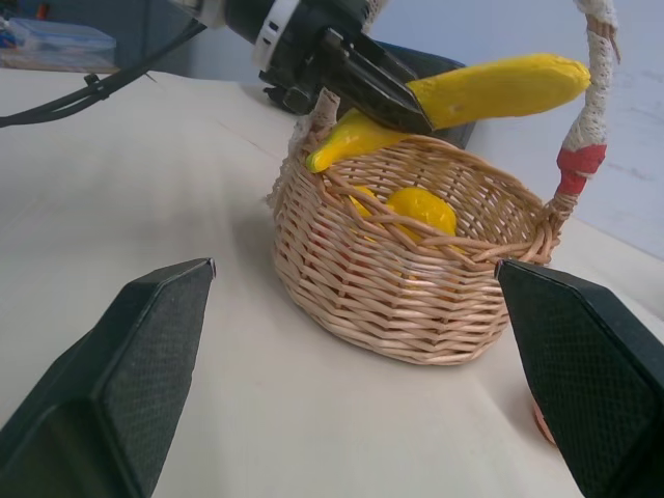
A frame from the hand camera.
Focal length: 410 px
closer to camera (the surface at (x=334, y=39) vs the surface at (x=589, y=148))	The surface at (x=334, y=39).
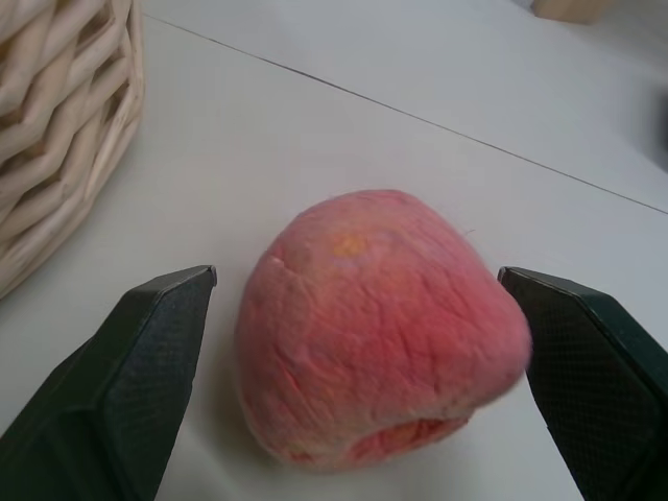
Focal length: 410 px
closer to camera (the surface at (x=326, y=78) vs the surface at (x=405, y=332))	The surface at (x=405, y=332).
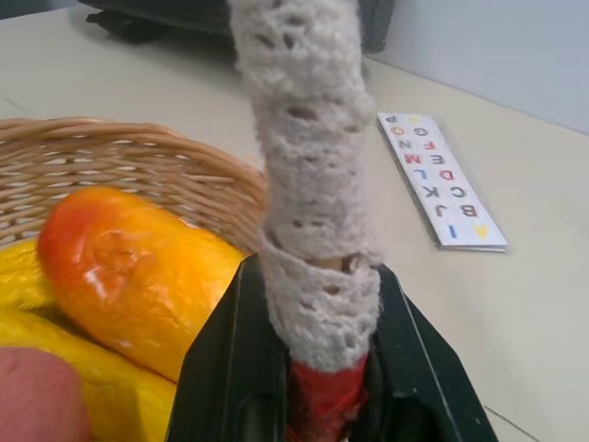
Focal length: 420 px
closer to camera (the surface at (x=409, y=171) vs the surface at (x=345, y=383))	The surface at (x=345, y=383).
